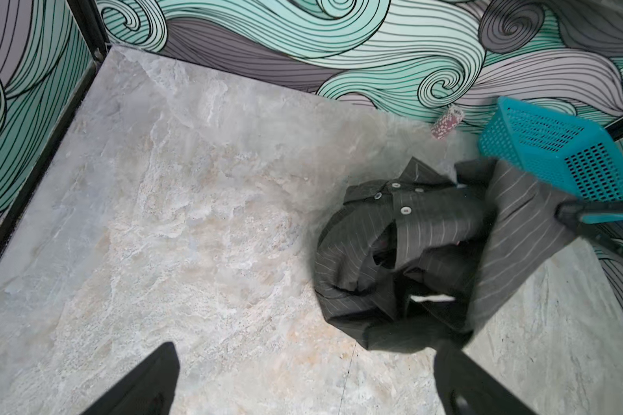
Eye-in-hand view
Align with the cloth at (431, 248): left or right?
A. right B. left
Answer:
A
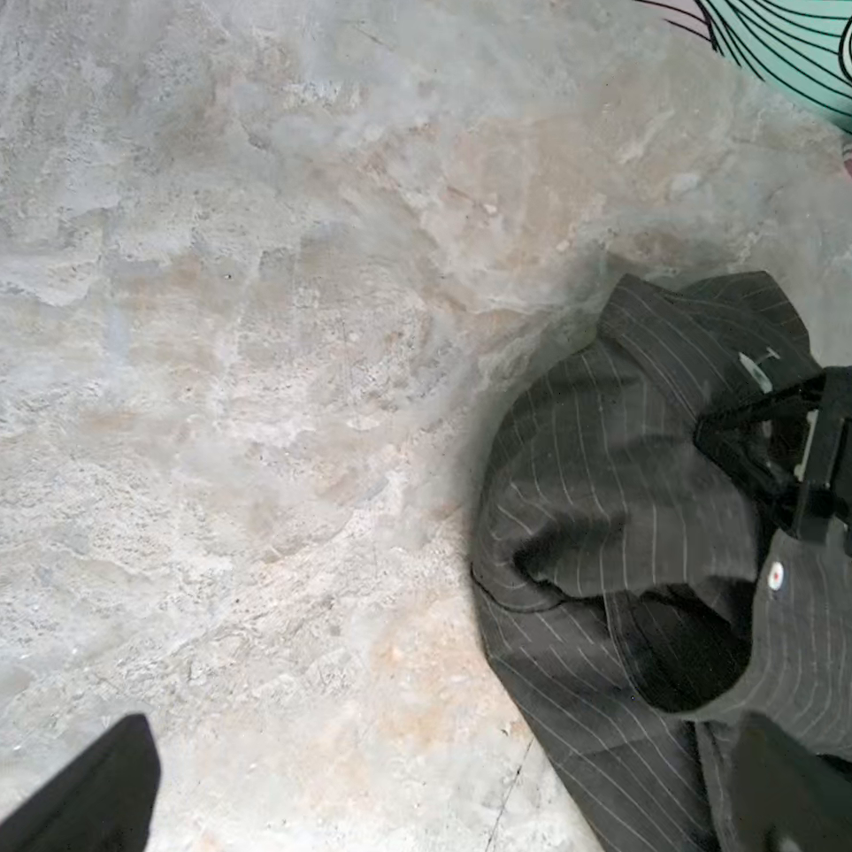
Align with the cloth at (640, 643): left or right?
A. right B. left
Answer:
A
